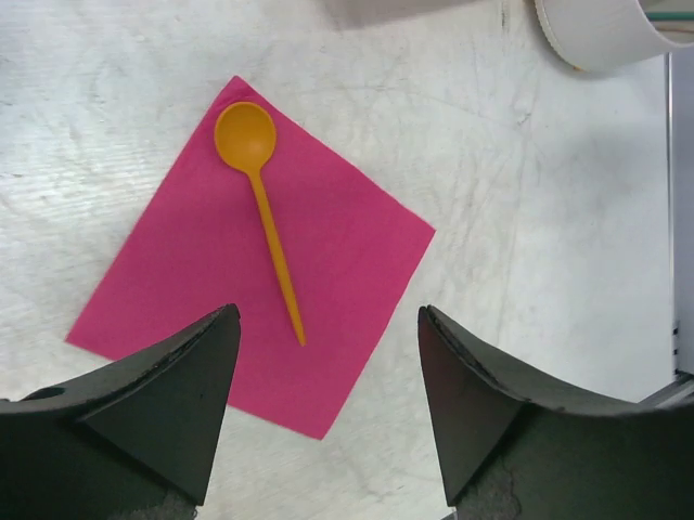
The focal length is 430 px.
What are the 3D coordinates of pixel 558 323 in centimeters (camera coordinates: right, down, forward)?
(22.7, 6.2, 44.8)

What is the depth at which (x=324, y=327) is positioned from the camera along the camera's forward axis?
33.4cm

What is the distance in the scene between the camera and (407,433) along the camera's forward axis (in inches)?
15.02

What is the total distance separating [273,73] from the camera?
0.298 m

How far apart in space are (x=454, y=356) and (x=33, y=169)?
0.266 meters

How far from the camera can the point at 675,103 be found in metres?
0.502

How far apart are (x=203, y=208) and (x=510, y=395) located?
0.255 metres

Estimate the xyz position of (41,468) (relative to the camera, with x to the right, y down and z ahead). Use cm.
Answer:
(-4.0, 2.7, 5.6)

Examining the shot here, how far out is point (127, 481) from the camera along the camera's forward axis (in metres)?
0.073

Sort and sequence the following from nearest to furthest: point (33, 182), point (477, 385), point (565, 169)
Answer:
point (477, 385), point (33, 182), point (565, 169)

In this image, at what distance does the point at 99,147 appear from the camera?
259 millimetres

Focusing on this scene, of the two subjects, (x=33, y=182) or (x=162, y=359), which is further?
(x=33, y=182)

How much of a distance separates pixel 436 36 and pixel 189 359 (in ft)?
1.132

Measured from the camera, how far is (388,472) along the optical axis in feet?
1.242

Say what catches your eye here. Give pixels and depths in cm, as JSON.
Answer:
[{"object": "worktop", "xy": [542, 271], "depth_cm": 43.0}, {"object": "orange spoon", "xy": [246, 134], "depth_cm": 28.4}, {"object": "paper napkin", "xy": [347, 282], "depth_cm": 33.8}]

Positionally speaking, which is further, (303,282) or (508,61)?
(508,61)

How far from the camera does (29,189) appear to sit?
0.810 feet

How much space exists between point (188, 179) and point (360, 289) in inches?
6.01
